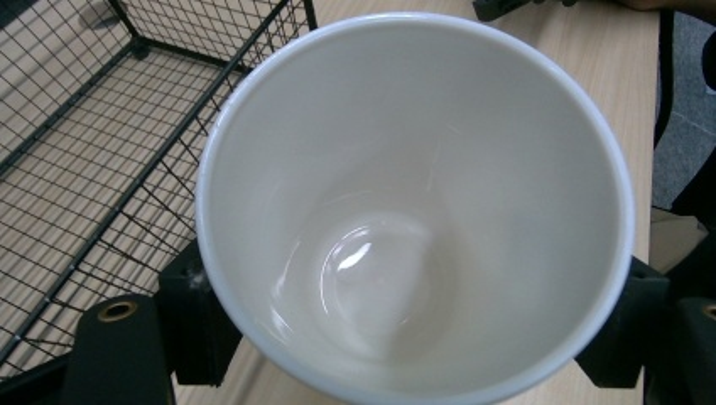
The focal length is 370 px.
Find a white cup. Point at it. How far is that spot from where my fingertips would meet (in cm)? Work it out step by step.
Where the fingertips would meet: pixel (391, 223), depth: about 11.2 cm
White cup: pixel (414, 210), depth: about 12.0 cm
Forward = object depth - fingertip depth = 12.0 - 11.2 = 0.8 cm
Right of the fingertips: about 0.8 cm
Down from the fingertips: about -0.4 cm
Total distance = sqrt(forward^2 + right^2 + down^2) = sqrt(0.8^2 + 0.8^2 + (-0.4)^2) = 1.2 cm
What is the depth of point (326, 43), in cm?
6.3
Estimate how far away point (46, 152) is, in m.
0.289
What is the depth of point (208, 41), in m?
0.348
